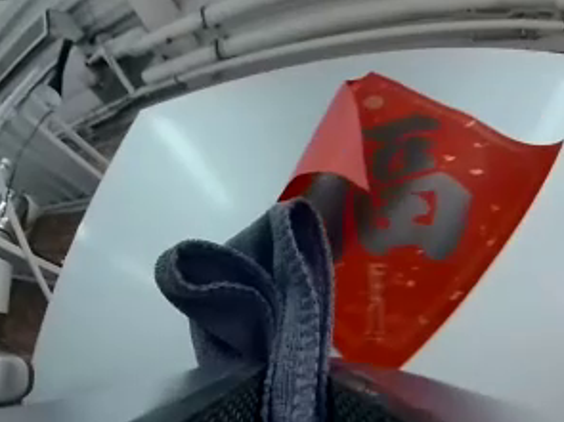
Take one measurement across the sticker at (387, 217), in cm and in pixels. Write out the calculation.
Real size ≈ 10.9 cm
Endpoints: (297, 170), (487, 270)
Apparent size = √((487 - 297)² + (270 - 170)²) = 215 px
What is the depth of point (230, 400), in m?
0.075
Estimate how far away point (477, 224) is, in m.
0.122
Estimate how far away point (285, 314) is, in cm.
9.6
